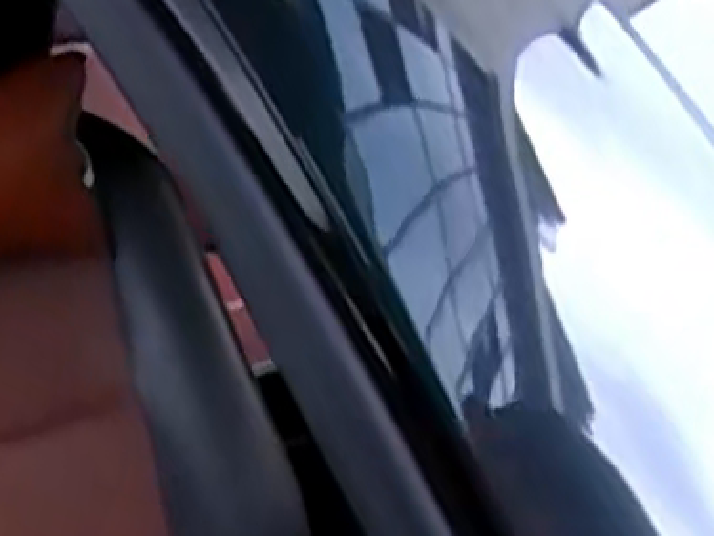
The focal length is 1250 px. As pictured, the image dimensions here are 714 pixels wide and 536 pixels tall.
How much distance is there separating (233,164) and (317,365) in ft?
0.171

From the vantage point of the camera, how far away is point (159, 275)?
1.050 metres

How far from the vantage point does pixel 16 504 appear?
920mm

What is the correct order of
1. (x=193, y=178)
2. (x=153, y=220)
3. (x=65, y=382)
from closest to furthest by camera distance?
(x=193, y=178), (x=65, y=382), (x=153, y=220)

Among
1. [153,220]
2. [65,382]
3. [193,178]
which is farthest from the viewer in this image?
[153,220]

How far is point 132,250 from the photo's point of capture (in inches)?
41.33

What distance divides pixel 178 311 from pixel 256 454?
0.150 m

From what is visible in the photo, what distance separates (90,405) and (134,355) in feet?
0.548

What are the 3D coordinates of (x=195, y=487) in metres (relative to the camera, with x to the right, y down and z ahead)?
(-0.148, 0.202, 1.133)

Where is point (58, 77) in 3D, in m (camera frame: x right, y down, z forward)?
(-0.216, -0.138, 0.896)

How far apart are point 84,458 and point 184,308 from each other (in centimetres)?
17.5

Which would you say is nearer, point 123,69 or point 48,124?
point 123,69

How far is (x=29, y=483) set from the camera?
0.919 meters

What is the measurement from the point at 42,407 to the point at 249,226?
0.649 metres

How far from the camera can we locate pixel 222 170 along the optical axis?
27.4 cm

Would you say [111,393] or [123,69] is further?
[111,393]

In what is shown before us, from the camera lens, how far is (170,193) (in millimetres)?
1010

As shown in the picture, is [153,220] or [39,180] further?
[153,220]

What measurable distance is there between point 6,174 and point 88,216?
0.322 ft

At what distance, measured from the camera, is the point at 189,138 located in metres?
0.280

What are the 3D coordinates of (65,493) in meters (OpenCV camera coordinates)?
(-0.222, 0.172, 0.932)

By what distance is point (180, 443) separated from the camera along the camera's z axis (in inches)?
43.95

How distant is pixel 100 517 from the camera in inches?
37.48
